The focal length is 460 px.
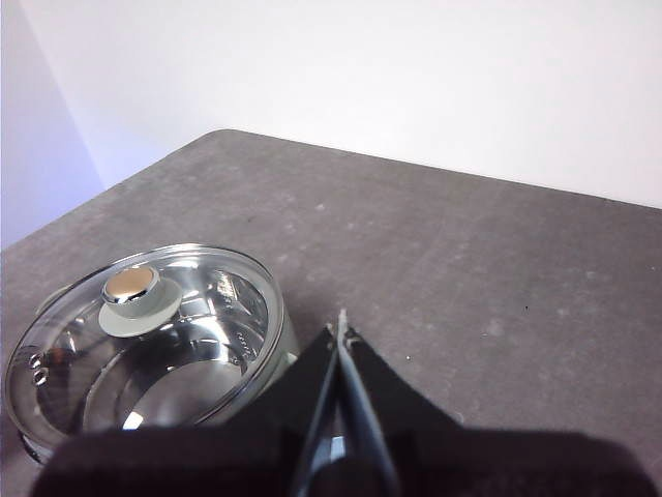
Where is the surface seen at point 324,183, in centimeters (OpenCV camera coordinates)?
(-2.7, -11.6, 85.1)

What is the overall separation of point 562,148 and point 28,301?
2.708 ft

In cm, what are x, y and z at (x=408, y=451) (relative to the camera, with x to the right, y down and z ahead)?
(0.9, 2.7, 6.2)

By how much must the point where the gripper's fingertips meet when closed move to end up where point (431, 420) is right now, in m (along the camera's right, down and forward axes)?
(0.016, 0.004, -0.052)

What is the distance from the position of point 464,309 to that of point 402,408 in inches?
20.26

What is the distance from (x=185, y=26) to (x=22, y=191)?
77.6cm

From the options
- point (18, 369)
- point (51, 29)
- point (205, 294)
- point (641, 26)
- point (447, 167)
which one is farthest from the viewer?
point (51, 29)

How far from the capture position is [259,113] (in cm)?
101.8

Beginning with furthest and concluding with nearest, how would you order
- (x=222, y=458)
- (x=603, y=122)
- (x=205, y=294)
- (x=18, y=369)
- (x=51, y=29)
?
(x=51, y=29), (x=603, y=122), (x=205, y=294), (x=18, y=369), (x=222, y=458)

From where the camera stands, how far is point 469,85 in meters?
0.75

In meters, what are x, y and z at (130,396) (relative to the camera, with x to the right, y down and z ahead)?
(-0.224, 0.160, 0.504)

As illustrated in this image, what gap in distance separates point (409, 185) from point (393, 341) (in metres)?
0.35

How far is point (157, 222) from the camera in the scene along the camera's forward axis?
0.80 m

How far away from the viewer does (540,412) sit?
462mm

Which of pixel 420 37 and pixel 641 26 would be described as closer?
pixel 641 26

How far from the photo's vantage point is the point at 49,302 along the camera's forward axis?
17.37 inches

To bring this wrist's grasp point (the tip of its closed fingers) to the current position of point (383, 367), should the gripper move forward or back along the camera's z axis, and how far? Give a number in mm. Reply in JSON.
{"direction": "back", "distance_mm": 30}

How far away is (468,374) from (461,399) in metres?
0.03

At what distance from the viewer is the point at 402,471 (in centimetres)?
6.5

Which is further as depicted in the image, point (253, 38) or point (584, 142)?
point (253, 38)

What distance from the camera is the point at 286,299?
0.62 m

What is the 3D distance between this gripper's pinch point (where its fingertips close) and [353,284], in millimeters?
501

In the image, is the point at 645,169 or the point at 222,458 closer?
the point at 222,458

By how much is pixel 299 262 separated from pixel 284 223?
106 mm

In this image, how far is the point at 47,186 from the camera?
1.42 metres

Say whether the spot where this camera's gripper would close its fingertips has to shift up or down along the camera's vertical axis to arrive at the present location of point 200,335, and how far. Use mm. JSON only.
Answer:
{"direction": "down", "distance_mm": 75}

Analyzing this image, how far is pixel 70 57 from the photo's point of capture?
4.099 ft
